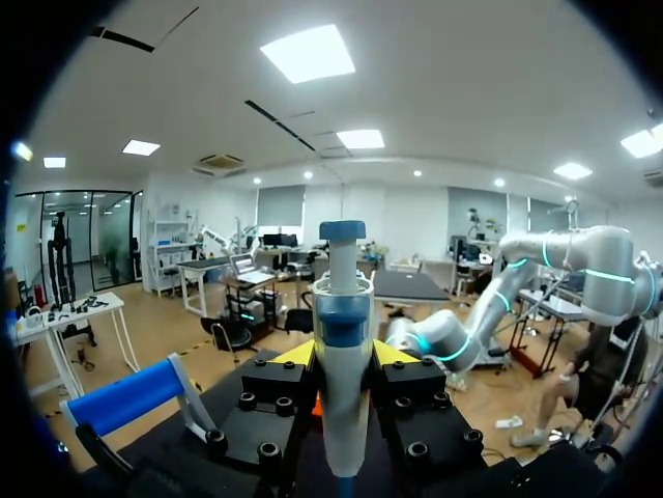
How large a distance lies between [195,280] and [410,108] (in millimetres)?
4882

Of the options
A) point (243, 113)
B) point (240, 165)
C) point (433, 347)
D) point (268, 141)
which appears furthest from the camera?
point (240, 165)

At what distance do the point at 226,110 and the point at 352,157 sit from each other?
7.674 ft

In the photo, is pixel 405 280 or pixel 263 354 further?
pixel 405 280

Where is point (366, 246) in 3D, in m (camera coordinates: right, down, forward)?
(0.460, -0.246, 4.154)

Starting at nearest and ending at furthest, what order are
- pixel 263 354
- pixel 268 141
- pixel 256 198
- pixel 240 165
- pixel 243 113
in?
pixel 263 354 < pixel 243 113 < pixel 268 141 < pixel 240 165 < pixel 256 198

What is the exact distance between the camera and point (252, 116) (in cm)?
207.0

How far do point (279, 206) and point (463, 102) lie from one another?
518.5cm

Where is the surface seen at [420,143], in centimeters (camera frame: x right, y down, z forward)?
(115.1, -170.5, 278.0)

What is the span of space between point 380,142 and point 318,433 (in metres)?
3.287

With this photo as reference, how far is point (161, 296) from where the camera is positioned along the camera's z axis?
325.7 cm

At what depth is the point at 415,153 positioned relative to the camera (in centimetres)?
317.7

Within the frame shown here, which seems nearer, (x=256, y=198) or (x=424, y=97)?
(x=424, y=97)

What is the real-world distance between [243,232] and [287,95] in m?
2.295

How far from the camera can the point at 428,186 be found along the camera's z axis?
4.842 metres

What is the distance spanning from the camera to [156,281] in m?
3.199

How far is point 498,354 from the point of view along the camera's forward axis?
171.8 centimetres

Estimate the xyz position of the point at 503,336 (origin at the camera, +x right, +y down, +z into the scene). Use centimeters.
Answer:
(225.8, 107.6, 232.0)

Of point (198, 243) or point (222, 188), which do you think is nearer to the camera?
point (198, 243)

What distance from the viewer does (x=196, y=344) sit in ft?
6.423

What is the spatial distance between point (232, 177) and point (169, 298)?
299.1 cm

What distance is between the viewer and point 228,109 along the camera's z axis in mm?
1799

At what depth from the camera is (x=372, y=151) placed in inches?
133.03
